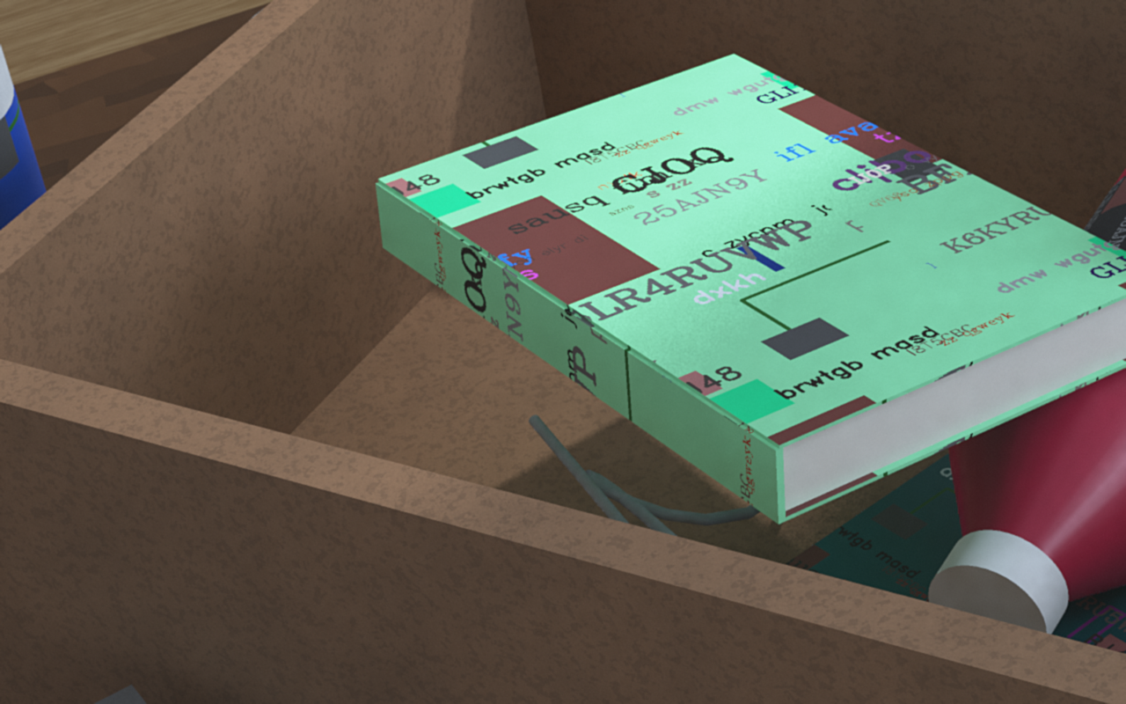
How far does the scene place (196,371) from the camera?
784 millimetres

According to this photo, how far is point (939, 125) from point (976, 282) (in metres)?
0.18

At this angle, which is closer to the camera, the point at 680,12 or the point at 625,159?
the point at 625,159

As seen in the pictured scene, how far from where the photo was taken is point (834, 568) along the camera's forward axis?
717 millimetres

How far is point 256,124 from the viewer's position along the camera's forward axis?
0.79 meters

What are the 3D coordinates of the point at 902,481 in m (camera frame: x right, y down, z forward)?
(0.094, 0.036, 0.768)

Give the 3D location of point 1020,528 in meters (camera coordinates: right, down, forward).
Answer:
(0.108, 0.042, 0.652)

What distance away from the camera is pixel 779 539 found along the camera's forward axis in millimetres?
756

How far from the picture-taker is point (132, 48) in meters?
1.05

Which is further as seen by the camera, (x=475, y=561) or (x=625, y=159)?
(x=625, y=159)

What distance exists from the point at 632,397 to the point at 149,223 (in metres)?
0.17

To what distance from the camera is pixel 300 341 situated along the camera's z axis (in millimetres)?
824

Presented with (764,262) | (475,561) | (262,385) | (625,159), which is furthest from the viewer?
(262,385)

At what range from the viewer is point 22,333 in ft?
2.35

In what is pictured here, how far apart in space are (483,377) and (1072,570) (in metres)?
0.24

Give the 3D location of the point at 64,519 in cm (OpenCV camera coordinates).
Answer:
(-12.1, 4.1, 67.4)

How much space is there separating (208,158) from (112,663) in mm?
150

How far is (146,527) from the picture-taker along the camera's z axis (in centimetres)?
65.8

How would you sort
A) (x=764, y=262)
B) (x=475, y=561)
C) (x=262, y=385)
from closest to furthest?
(x=475, y=561), (x=764, y=262), (x=262, y=385)

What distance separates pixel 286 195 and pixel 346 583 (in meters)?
0.20

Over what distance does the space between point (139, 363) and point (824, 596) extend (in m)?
0.27

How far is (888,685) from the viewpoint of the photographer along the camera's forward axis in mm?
552

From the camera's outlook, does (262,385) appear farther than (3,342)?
Yes
